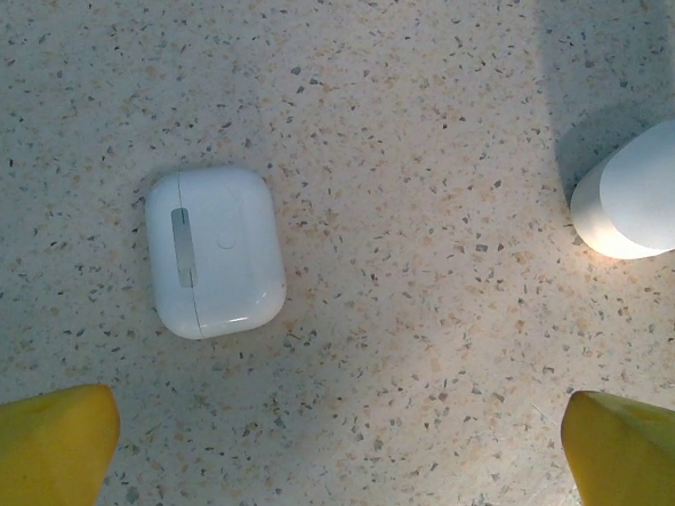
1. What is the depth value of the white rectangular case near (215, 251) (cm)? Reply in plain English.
Looking through the camera, the white rectangular case near (215, 251) is about 14.7cm away.
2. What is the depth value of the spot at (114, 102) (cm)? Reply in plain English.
Looking through the camera, the spot at (114, 102) is about 17.8cm away.
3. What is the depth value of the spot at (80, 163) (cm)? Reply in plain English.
Looking through the camera, the spot at (80, 163) is about 17.2cm away.
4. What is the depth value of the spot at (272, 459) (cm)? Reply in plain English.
Looking through the camera, the spot at (272, 459) is about 15.5cm away.
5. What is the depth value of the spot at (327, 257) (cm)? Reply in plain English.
Looking through the camera, the spot at (327, 257) is about 17.1cm away.
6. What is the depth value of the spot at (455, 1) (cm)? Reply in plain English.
Looking through the camera, the spot at (455, 1) is about 19.9cm away.
